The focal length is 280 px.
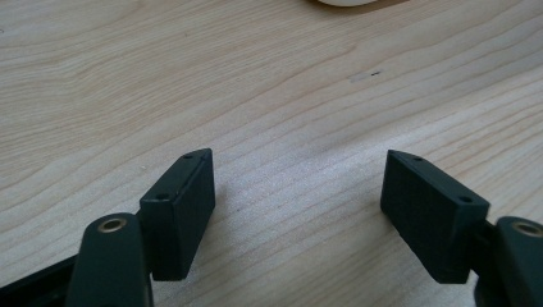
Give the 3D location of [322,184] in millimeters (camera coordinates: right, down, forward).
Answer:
(20, 12, 111)

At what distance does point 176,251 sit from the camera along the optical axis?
6.6cm

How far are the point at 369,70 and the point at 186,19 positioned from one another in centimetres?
10.7

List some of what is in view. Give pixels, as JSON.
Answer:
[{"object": "white bin", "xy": [346, 3]}]

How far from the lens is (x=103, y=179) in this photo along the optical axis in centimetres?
11.1

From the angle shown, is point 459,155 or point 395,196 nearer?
point 395,196

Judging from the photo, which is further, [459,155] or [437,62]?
[437,62]

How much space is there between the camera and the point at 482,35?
0.15 meters

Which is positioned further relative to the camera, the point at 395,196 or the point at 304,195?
the point at 304,195

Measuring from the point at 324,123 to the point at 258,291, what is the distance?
7.4 cm

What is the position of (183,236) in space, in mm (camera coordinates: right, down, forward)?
(-21, 20, 67)

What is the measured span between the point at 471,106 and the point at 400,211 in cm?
8.3

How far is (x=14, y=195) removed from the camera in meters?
0.11

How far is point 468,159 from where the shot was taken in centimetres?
11.6

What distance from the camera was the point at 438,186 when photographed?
68mm

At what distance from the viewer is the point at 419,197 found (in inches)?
2.91

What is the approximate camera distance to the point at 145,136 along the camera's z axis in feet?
0.40

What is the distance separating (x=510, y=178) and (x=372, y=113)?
0.198ft
